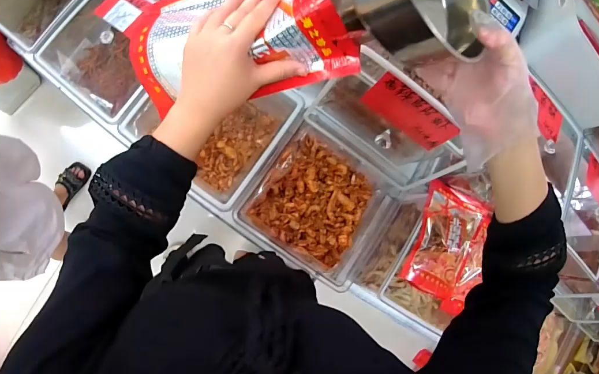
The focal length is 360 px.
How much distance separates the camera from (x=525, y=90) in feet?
0.800

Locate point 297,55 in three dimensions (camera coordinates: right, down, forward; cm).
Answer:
(0.0, -12.3, 31.9)

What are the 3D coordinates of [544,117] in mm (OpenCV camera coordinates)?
(577, -131, 676)

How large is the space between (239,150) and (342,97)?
28.2cm

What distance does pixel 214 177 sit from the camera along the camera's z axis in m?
0.834

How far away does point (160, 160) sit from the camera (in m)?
0.318

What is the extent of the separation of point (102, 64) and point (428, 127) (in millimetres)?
805

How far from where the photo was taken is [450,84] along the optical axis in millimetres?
295

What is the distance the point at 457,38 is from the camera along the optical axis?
0.964ft

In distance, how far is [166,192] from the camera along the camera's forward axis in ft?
1.092

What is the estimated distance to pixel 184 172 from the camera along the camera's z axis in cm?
34.9

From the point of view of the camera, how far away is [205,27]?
0.307 metres

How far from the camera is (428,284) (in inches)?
28.77

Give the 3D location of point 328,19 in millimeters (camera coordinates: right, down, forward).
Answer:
(27, -138, 275)
